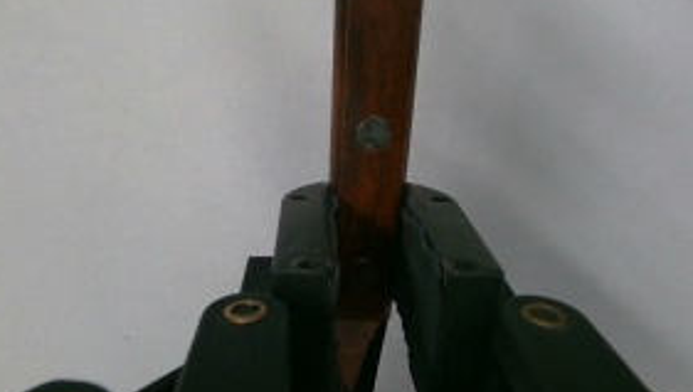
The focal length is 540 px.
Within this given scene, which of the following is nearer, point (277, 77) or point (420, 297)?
point (420, 297)

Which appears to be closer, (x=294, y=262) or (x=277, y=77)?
(x=294, y=262)

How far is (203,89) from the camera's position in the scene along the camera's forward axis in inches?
6.14

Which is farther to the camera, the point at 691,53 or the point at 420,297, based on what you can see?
the point at 691,53

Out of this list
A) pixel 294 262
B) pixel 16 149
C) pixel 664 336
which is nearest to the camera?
pixel 294 262

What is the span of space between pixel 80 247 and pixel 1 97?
0.057m

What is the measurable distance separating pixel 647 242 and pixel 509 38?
65mm

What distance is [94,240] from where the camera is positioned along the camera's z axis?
0.151 m

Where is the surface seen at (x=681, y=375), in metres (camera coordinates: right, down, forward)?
(0.082, 0.044, 0.137)

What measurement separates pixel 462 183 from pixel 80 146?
0.369 ft

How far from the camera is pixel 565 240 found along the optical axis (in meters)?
0.141

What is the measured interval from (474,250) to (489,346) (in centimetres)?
1.3

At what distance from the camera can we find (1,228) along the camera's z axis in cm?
15.4

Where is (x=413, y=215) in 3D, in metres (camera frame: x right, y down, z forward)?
(0.010, 0.003, 0.086)

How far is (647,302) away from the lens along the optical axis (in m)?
0.139

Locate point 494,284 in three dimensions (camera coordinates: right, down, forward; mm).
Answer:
(19, 11, 70)

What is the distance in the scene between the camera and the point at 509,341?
2.54 inches

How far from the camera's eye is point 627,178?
14.4 cm

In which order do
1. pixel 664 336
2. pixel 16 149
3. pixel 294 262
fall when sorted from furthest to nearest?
pixel 16 149, pixel 664 336, pixel 294 262

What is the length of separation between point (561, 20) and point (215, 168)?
4.12 inches

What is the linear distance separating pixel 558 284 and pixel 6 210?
0.519 feet

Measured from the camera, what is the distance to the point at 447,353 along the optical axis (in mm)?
72

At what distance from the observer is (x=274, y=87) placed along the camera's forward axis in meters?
0.154
